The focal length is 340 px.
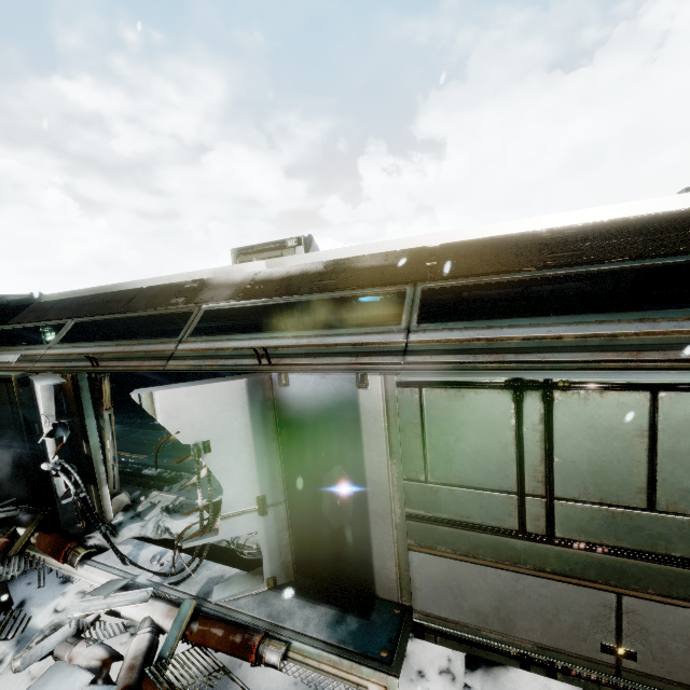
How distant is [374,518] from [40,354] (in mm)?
7182

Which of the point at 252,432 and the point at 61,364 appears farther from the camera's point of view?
the point at 61,364

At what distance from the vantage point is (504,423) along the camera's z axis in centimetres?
307

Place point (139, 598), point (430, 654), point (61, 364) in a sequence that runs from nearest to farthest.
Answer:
1. point (430, 654)
2. point (139, 598)
3. point (61, 364)

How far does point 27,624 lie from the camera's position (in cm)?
439

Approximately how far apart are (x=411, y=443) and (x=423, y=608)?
184 centimetres

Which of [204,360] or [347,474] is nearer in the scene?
[347,474]

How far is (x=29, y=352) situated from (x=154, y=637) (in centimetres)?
616

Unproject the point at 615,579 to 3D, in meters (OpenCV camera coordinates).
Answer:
(2.28, 1.98, 2.91)

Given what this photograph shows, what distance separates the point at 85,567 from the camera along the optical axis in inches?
199

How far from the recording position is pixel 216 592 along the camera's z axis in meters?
4.25

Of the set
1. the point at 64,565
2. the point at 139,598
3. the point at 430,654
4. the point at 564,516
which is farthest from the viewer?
the point at 64,565

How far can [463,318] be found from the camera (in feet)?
36.2

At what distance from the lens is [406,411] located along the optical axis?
11.2 feet

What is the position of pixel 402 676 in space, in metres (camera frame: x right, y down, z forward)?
(0.57, 3.28, 3.41)

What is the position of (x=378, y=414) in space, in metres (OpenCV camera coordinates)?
(0.36, 0.75, 3.70)

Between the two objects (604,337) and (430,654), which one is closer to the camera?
(604,337)

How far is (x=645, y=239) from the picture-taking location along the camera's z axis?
4.46 metres

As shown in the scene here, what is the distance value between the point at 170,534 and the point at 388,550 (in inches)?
146

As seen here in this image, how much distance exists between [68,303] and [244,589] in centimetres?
945

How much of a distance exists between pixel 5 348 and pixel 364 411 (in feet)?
27.9

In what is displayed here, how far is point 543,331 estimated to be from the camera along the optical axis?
132 inches

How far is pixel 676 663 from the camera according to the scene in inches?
111
